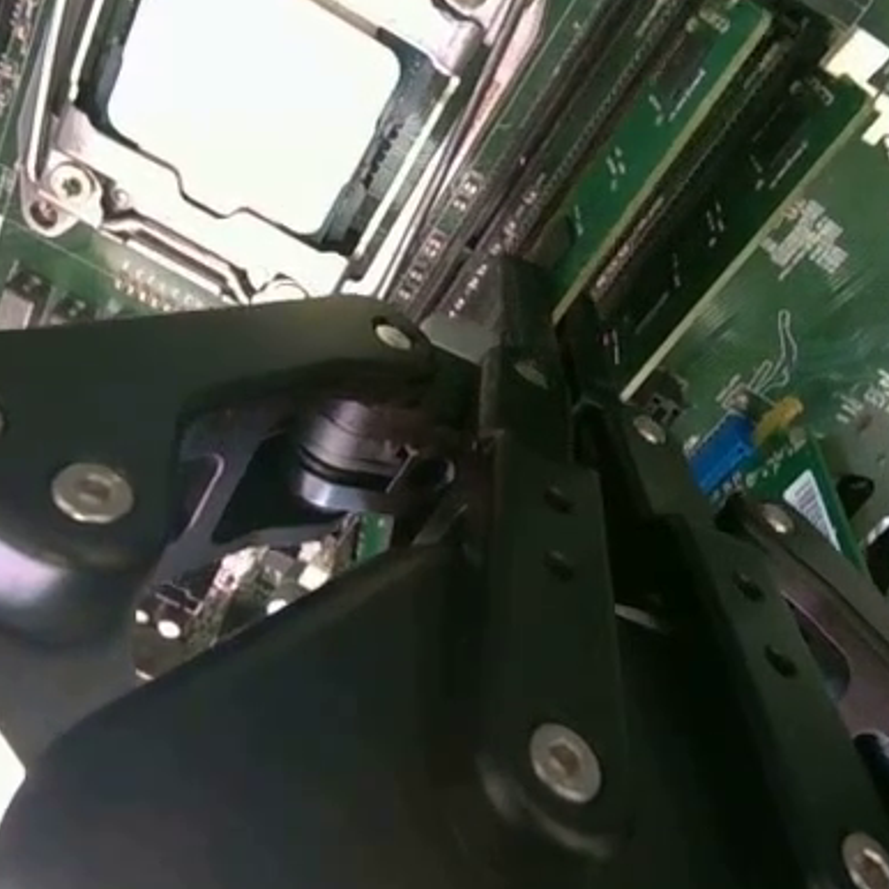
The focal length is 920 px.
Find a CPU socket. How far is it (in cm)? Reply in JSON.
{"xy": [286, 44], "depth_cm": 15.2}
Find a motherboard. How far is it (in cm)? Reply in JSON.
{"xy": [827, 95], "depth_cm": 13.4}
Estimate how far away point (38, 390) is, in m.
0.081
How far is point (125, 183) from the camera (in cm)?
16.9
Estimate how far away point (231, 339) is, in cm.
10.1
